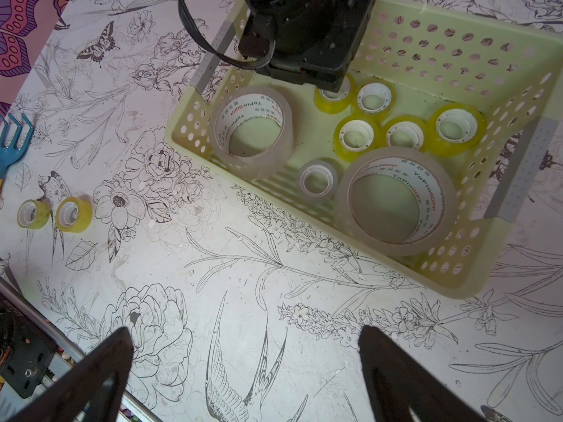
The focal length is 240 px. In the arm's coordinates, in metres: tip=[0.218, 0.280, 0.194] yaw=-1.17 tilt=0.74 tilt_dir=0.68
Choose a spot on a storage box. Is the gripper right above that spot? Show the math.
Storage box: at (463, 285)
Going straight down, the gripper lands at: (287, 297)
Gap right in the picture ≈ 0.129 m
Gap up in the picture ≈ 0.018 m
Picture right, in the arm's axes = (cos(yaw), sin(yaw)) = (cos(-1.17), sin(-1.17)) = (0.390, -0.921)
Picture up, in the arm's axes = (-sin(yaw), cos(yaw)) = (0.921, 0.390)
Move = gap right * picture right + gap up * picture up = 0.129 * (0.390, -0.921) + 0.018 * (0.921, 0.390) = (0.067, -0.112) m
Goal = tip + move = (0.218, 0.280) + (0.067, -0.112) = (0.285, 0.168) m
Distance to move = sqrt(0.067^2 + (-0.112)^2) = 0.131 m
Lined up (within 0.02 m)? 0.131 >= 0.02, so no
